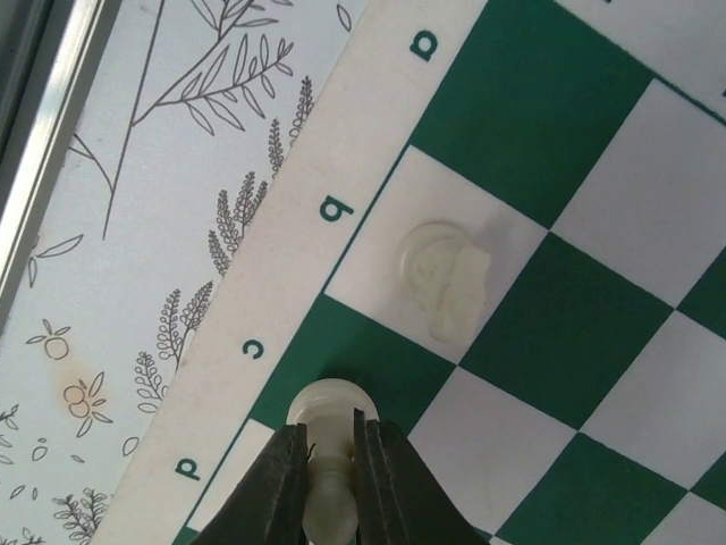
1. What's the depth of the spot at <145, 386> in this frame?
Around 115 millimetres.
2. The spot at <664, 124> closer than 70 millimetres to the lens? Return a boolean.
False
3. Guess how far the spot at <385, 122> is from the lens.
Around 101 millimetres.
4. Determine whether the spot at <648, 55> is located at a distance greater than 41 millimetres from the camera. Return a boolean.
True
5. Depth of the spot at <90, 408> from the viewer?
Around 115 millimetres.
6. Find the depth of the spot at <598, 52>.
Around 101 millimetres.
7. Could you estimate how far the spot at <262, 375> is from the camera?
Around 114 millimetres.
